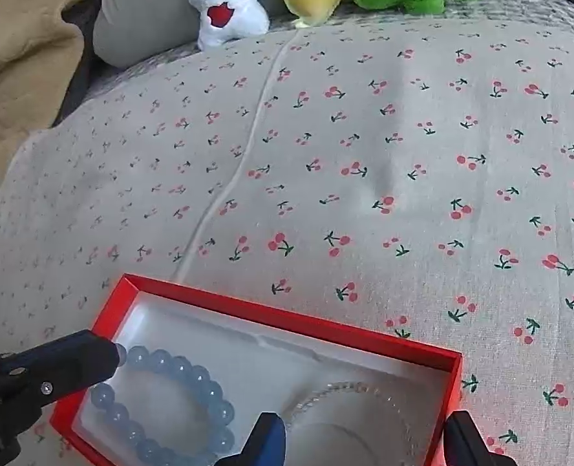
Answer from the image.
Q1. what is distance of the spot at (123, 373) to the camera
[cm]
A1. About 18.5 centimeters.

Q2. Distance between the spot at (179, 269) and the spot at (318, 344) please
[cm]
A2. Best guess: 14.5 centimeters.

Q3. What is the depth value of the spot at (470, 167), in cm?
A3. The depth is 23.3 centimeters.

Q4. Estimate the distance that separates the spot at (498, 224) and the spot at (123, 373). [cm]
A4. approx 21.9 centimeters

Q5. Which one's nearer, the spot at (179, 269) or the spot at (148, 422)?
A5. The spot at (148, 422), it seems.

Q6. I'd like to know which is nearer the camera: the spot at (318, 344) or the spot at (498, 224).
A6. The spot at (318, 344) is the nearer one.

Q7. Tell me the distance between the camera and the spot at (297, 204). [cm]
A7. 25.8 centimeters from the camera.

